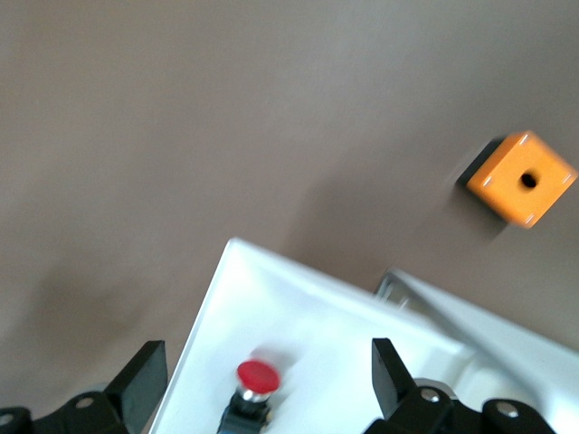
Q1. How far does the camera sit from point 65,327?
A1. approx. 471 mm

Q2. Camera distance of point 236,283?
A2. approx. 306 mm

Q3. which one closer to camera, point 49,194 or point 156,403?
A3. point 156,403

